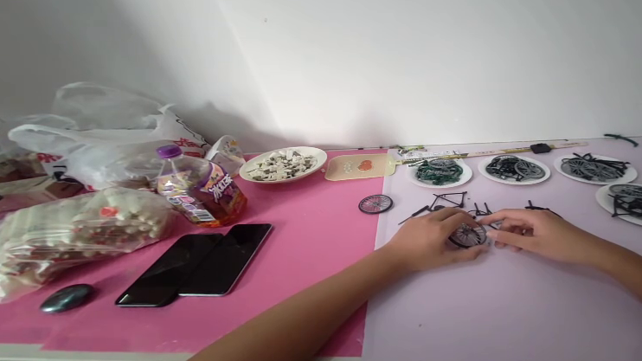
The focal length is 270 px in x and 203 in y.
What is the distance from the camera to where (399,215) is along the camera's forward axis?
48.8cm

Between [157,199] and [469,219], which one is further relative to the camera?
[157,199]

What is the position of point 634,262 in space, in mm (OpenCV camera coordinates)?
(336, 122, 220)

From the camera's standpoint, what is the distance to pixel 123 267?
56.4cm

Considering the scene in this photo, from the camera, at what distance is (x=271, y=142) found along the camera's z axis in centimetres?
89.0

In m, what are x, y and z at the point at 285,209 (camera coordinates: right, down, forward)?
(-0.063, 0.077, 0.595)

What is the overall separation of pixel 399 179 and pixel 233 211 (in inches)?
13.42

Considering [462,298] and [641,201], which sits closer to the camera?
[462,298]

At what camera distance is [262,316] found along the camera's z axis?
1.013 ft

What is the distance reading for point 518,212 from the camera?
32.9 centimetres

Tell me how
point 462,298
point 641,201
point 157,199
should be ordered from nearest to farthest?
point 462,298
point 641,201
point 157,199

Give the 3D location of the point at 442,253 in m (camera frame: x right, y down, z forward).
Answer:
(0.165, 0.135, 0.348)

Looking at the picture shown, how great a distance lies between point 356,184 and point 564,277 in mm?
432

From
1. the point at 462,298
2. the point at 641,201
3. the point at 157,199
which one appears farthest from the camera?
the point at 157,199

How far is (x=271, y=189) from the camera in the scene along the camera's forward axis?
687 mm

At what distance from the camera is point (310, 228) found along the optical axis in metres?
0.519

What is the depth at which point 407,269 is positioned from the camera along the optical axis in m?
0.350

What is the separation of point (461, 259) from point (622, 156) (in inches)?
21.70

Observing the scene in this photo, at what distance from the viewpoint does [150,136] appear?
72.4 centimetres

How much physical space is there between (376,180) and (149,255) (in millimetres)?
445

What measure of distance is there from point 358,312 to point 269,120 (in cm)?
66.5

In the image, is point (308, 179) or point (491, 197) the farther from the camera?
point (308, 179)

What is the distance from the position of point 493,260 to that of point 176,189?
0.512 meters
